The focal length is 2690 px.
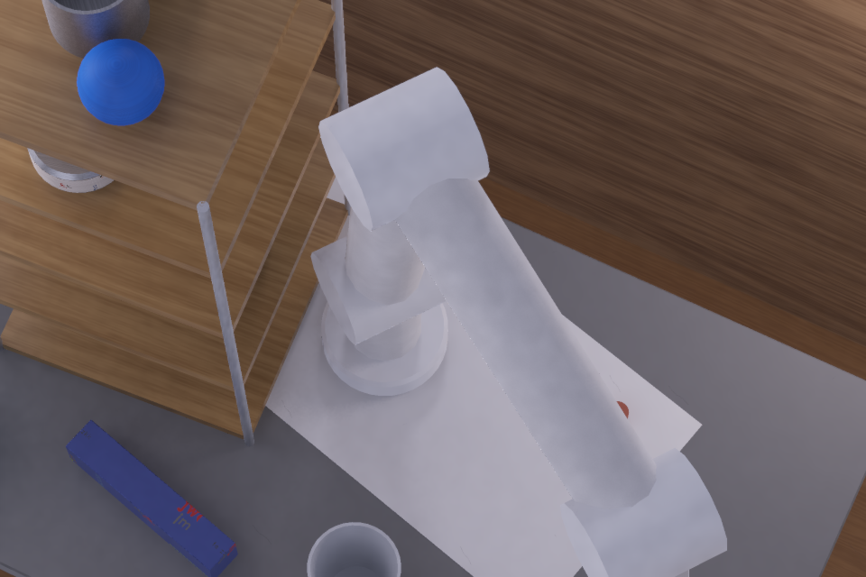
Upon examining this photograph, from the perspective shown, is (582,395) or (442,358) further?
(442,358)

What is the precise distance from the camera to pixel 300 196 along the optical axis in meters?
2.553

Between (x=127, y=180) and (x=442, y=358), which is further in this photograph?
(x=442, y=358)

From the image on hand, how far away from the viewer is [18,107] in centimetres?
209.1

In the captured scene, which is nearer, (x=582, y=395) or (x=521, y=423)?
(x=582, y=395)

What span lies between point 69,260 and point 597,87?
952mm

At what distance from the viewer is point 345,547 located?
8.355ft

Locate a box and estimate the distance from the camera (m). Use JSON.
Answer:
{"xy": [152, 500], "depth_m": 2.572}

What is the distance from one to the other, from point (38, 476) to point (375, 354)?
13.79 inches

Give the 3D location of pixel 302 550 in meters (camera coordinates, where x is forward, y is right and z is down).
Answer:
(2.602, -0.126, 0.253)

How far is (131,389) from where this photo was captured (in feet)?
8.672

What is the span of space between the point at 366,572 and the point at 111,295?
1.350ft

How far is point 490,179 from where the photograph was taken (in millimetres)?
3549

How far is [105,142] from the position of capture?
2.081 m

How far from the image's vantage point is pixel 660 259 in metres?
3.511

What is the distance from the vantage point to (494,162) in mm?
3489

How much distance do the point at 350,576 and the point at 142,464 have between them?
22.7 centimetres

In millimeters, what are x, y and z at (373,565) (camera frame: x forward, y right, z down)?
(2577, -57, 266)
